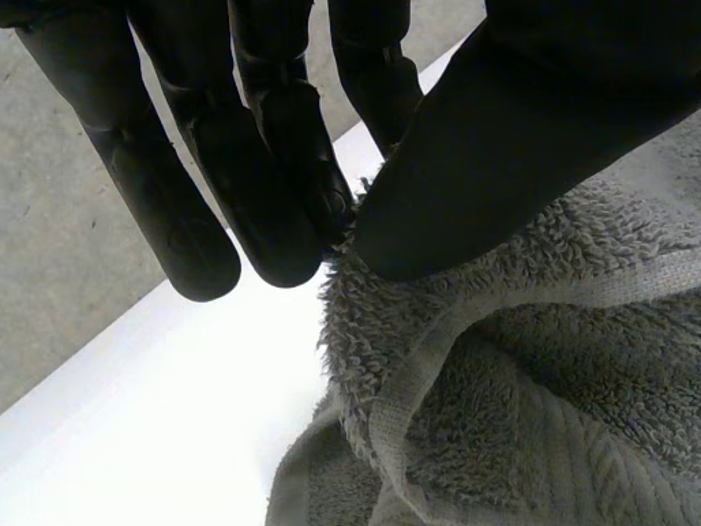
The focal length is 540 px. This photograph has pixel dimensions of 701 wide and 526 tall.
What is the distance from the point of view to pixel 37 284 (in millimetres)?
581

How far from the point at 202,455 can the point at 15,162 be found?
401 mm

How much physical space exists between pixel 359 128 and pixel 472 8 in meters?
0.267

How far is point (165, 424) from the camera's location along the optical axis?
38.4cm

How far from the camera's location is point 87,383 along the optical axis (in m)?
0.517

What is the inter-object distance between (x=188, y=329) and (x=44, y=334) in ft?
0.718

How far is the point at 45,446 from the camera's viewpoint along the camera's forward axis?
45.7 centimetres

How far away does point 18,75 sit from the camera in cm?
54.3

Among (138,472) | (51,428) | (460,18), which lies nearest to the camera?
(138,472)

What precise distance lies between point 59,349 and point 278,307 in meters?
0.323

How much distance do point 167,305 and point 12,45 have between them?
299 millimetres

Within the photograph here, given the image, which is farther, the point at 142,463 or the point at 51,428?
the point at 51,428

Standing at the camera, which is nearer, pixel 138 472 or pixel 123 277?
pixel 138 472

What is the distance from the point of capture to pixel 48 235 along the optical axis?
57.9 cm

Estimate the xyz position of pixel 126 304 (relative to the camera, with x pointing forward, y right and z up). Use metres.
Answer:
(0.626, -0.265, -0.049)

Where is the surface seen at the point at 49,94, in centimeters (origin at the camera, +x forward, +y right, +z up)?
(55.9, -31.2, 17.4)

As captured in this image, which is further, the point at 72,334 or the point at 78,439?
the point at 72,334

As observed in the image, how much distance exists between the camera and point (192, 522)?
0.299m

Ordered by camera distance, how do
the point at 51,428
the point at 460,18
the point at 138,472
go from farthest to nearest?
the point at 460,18 → the point at 51,428 → the point at 138,472

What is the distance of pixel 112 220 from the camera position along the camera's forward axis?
23.91 inches

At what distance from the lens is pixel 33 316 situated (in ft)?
1.919

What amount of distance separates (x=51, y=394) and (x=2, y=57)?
34.3cm

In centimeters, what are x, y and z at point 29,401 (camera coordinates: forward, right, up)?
(56.5, -34.7, -15.0)
